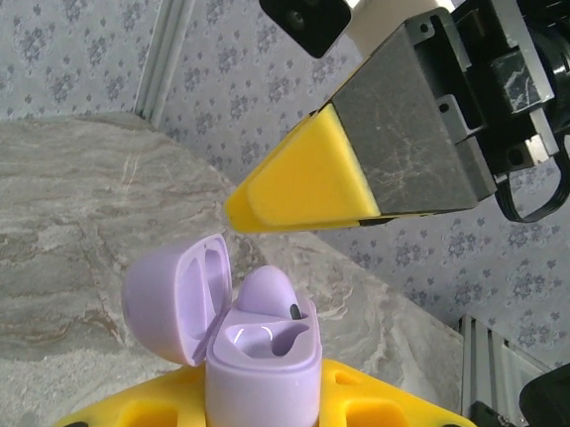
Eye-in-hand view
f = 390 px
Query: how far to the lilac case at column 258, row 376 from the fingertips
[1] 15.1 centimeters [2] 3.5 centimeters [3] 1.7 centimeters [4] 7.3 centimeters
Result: [2]
